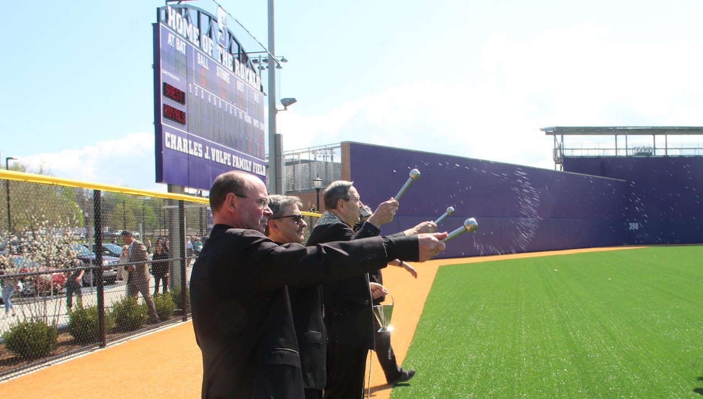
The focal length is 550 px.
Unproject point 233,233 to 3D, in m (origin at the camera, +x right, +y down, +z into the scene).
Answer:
(-0.48, 0.14, 2.21)

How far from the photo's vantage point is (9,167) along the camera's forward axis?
31828 millimetres

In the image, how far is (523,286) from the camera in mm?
14531

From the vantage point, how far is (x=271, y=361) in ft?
6.97

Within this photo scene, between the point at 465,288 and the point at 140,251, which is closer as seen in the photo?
the point at 140,251

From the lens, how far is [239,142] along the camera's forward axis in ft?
51.0

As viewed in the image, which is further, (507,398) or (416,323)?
(416,323)

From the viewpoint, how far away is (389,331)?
15.6 ft

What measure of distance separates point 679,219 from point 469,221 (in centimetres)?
5437

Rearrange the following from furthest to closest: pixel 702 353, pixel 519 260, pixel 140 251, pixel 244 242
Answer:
pixel 519 260 > pixel 140 251 > pixel 702 353 > pixel 244 242

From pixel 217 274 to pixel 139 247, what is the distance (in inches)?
320

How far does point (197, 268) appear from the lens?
222 centimetres

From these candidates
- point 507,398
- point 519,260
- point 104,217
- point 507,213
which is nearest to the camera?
point 507,398

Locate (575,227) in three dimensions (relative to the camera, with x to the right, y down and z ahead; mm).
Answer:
(17214, 2170, 42094)

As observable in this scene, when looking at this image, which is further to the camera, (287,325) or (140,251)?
(140,251)

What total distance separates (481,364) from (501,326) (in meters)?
2.43

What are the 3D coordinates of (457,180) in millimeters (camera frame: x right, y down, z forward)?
(6362, -1134, 32844)

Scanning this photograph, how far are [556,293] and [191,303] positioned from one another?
11962 mm

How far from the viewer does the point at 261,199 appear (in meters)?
2.43

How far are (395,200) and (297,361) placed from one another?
1494 millimetres

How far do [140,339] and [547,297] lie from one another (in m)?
8.49

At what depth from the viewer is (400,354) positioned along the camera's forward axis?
7129mm

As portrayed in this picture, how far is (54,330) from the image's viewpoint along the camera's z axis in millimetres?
7277
